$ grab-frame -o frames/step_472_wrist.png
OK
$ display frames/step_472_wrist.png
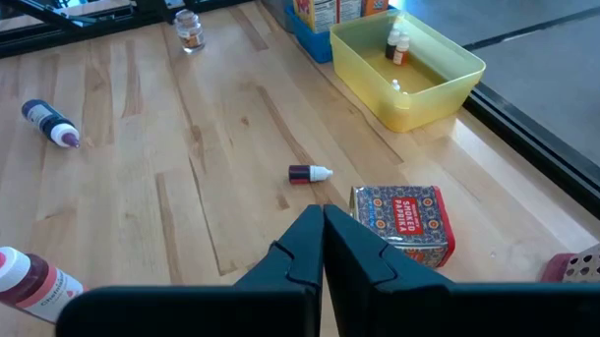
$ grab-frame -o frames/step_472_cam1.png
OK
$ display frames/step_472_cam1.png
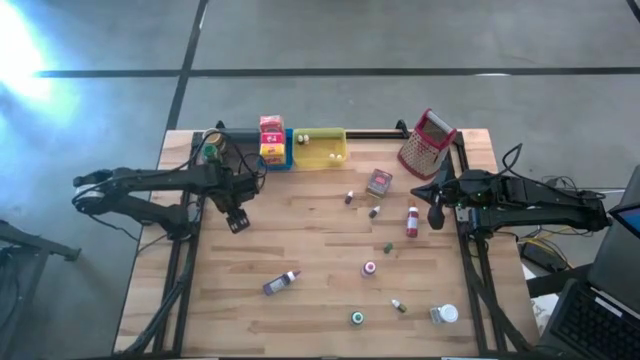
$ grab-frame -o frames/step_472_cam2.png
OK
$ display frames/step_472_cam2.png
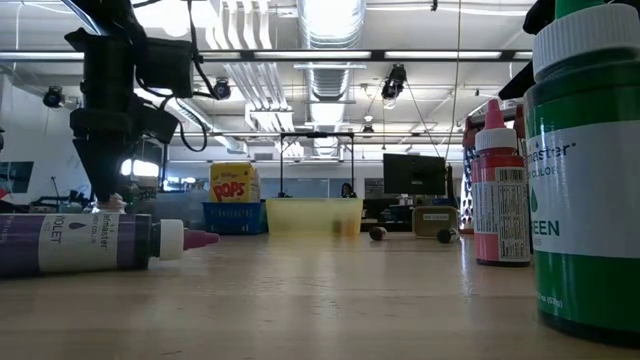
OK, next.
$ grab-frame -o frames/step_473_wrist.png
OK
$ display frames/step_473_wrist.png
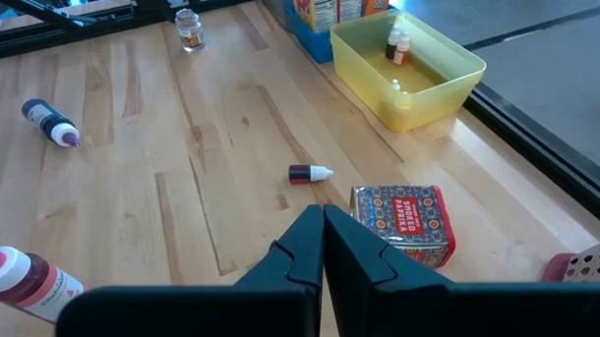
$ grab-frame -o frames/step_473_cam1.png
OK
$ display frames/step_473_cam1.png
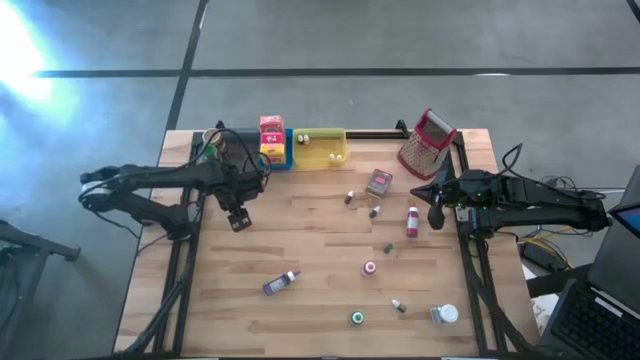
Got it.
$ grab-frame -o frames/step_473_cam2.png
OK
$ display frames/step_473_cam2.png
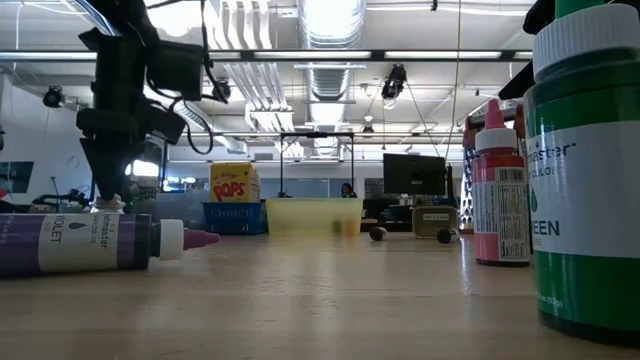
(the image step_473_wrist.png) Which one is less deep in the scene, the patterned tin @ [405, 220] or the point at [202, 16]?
Out of the patterned tin @ [405, 220] and the point at [202, 16], closest to the camera is the patterned tin @ [405, 220].
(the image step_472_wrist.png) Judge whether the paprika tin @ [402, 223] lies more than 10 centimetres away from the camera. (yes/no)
Yes.
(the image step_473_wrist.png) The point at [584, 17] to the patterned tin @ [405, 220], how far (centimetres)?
The direct distance between the point at [584, 17] and the patterned tin @ [405, 220] works out to 288.6 centimetres.
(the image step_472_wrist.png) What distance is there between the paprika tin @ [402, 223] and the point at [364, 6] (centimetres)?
The real-world distance between the paprika tin @ [402, 223] and the point at [364, 6] is approximately 35.8 centimetres.
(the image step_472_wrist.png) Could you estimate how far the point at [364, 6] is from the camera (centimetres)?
The z-distance from the camera to the point at [364, 6] is 48.2 centimetres.
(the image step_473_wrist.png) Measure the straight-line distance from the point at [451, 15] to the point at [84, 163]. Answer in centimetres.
Straight-line distance, the point at [451, 15] to the point at [84, 163]: 260.0 centimetres.
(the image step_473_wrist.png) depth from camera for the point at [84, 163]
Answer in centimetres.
The point at [84, 163] lies at roughly 39.8 centimetres from the camera.
